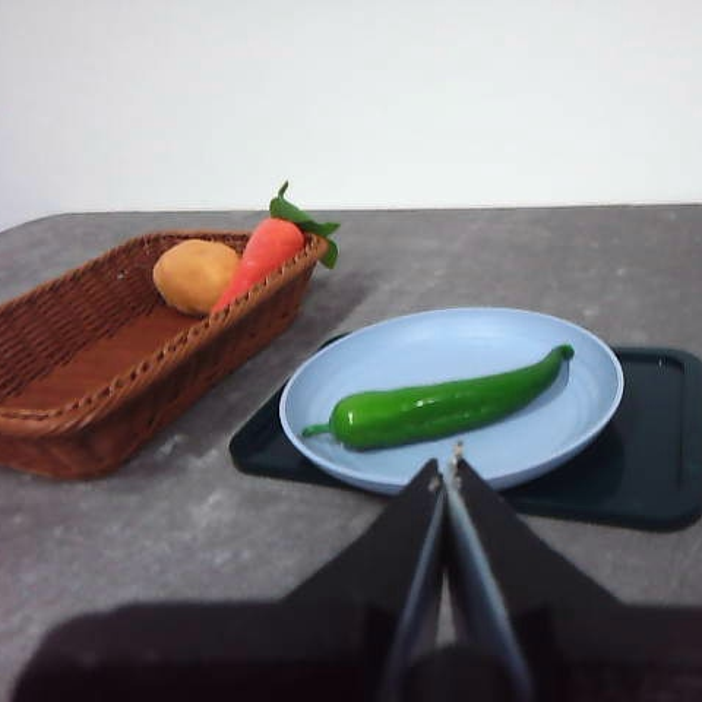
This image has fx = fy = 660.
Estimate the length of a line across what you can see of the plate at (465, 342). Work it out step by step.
True size ≈ 19.2 cm
Edges: (279, 406), (622, 392)
Size in the image = √((622 - 279)² + (406 - 392)²) = 343 px
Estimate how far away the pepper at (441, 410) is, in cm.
37.5
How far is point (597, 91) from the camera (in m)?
0.684
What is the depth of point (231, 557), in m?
0.320
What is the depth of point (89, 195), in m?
0.935
